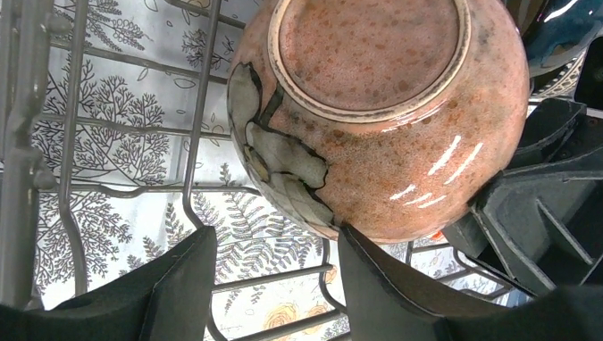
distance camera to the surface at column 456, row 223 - 7.0 in
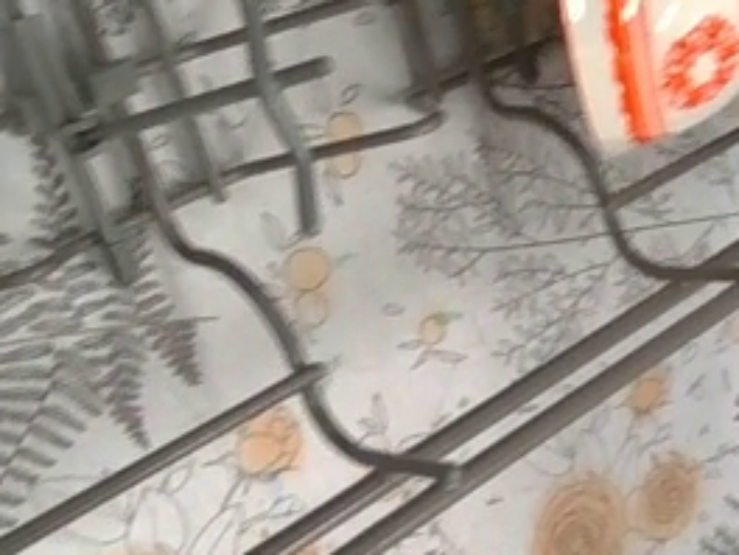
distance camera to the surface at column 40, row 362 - 10.5 in
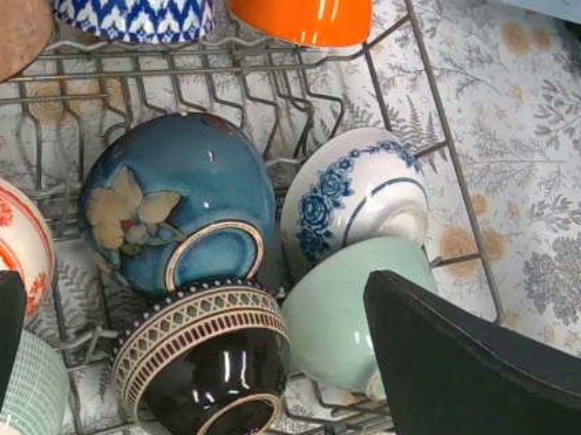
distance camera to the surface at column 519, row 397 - 3.3 in
